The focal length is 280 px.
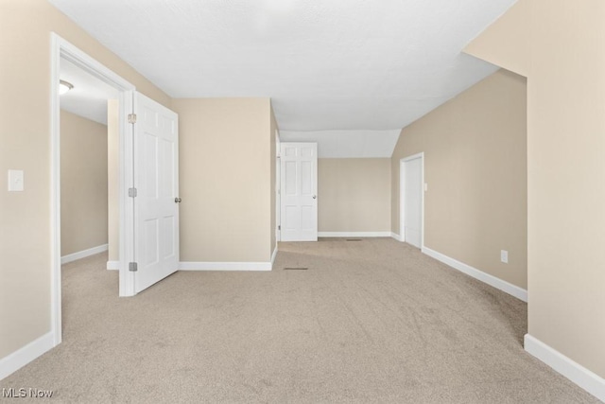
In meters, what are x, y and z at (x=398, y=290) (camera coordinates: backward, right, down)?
(-2.86, 0.99, 0.92)

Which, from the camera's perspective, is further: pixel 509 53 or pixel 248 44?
pixel 248 44

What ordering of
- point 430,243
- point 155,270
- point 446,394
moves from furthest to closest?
point 430,243 > point 155,270 > point 446,394

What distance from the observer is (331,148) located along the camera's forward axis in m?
6.33

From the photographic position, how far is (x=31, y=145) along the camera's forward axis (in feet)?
5.46

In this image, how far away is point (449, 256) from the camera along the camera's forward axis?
385cm

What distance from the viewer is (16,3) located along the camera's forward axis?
158 cm

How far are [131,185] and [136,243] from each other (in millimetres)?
566

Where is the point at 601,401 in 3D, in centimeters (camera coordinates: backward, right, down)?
(-130, 141, 94)

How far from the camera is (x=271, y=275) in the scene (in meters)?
3.42

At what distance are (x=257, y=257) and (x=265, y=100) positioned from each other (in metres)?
2.06

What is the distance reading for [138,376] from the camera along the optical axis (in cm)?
150

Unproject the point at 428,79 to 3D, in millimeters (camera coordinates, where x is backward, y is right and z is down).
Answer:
(-3078, 1405, -1358)

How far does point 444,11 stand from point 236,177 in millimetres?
2724

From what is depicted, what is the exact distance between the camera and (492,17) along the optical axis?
6.43 feet

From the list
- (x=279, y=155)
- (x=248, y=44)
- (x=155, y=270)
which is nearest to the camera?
(x=248, y=44)

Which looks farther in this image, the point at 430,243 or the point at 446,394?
the point at 430,243

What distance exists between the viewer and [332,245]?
549cm

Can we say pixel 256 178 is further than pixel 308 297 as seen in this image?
Yes

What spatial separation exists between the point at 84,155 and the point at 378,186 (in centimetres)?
581

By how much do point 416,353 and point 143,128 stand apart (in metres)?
3.05

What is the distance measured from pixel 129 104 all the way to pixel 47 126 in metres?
1.01

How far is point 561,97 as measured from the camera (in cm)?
150
